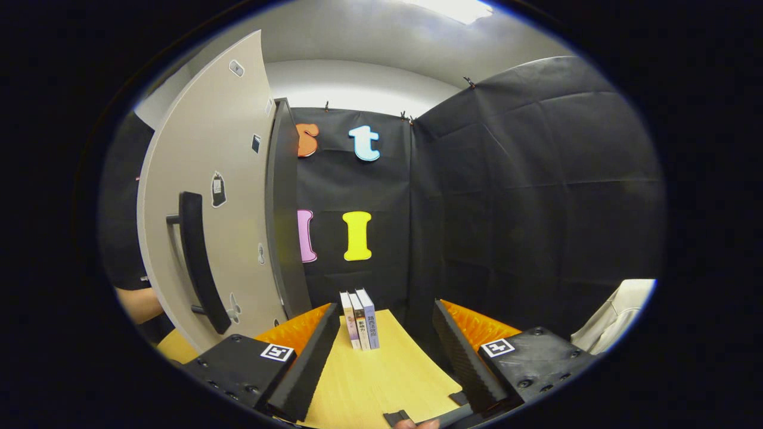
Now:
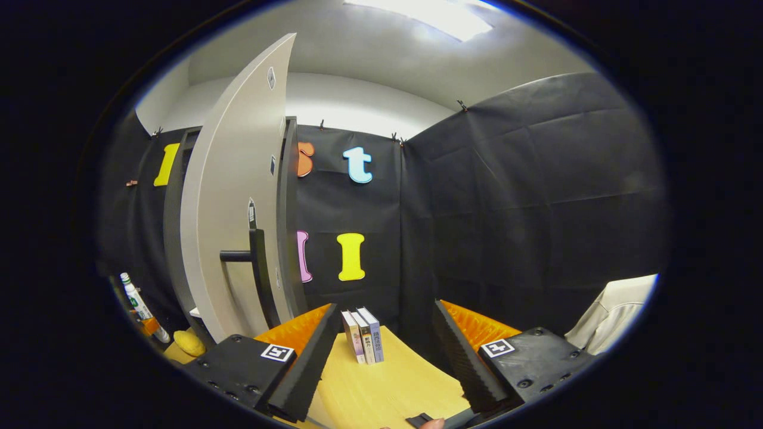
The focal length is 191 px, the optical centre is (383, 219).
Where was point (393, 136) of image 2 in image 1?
[402, 114]
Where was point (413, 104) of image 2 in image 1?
[422, 84]
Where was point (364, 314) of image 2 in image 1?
[361, 296]
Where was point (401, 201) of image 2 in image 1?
[411, 179]
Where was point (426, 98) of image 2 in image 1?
[435, 77]
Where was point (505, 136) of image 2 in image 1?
[515, 110]
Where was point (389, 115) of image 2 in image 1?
[398, 95]
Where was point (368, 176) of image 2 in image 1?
[375, 154]
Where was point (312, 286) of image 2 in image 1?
[315, 266]
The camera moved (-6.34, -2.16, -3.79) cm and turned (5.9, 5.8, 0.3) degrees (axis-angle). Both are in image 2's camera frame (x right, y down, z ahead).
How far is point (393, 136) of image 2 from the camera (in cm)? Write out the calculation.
Same point in image 1: (402, 114)
Lens distortion: too large to triangulate
Depth ~ 126.7 cm
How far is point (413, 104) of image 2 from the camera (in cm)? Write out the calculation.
Same point in image 1: (422, 84)
Lens distortion: too large to triangulate
Depth ~ 152.4 cm
